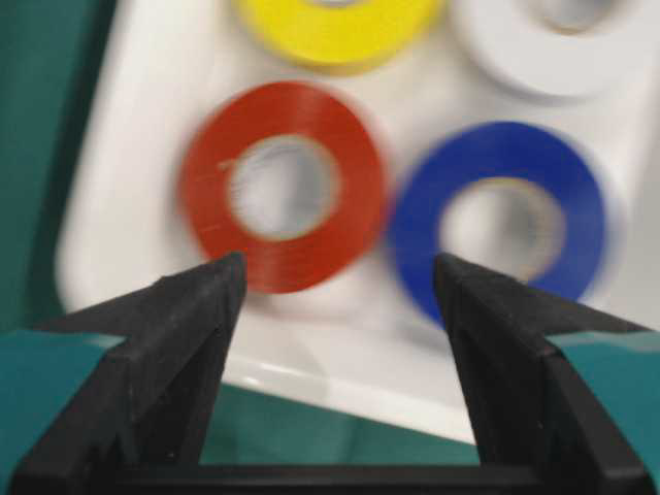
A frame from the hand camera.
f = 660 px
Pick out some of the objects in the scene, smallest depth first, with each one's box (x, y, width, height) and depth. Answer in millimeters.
- white tape roll: [451, 0, 209, 97]; 218 mm
- blue tape roll: [389, 122, 217, 200]; 220 mm
- red tape roll: [179, 81, 207, 212]; 226 mm
- yellow tape roll: [236, 0, 208, 71]; 229 mm
- white tray: [57, 0, 601, 441]; 236 mm

